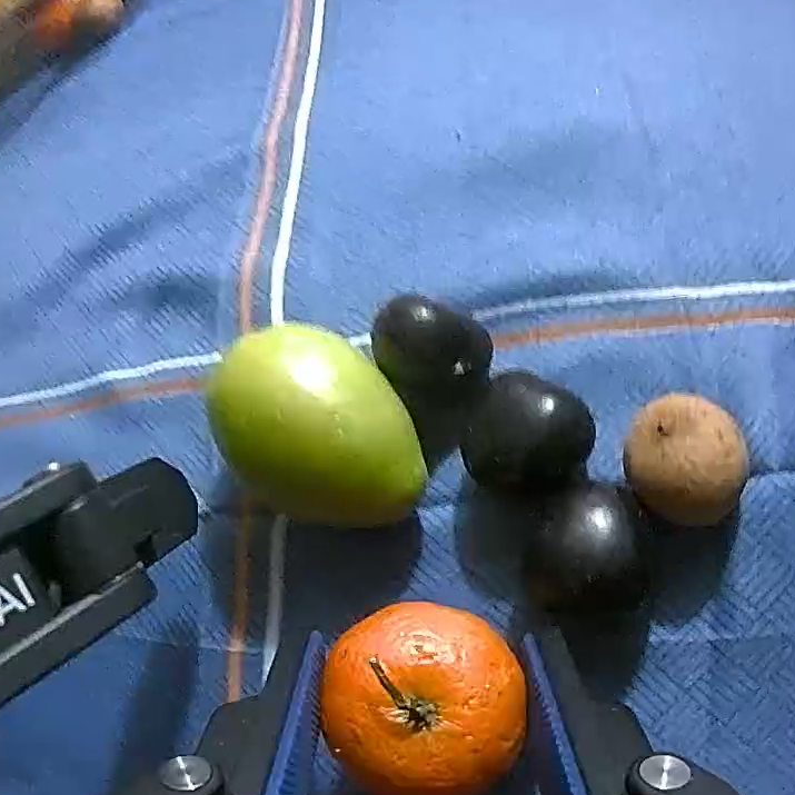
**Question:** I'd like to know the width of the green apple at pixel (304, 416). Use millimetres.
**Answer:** ~37 millimeters

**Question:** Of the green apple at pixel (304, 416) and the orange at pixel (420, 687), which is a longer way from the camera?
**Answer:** The green apple

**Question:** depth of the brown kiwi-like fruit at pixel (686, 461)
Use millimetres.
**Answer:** ~119 millimeters

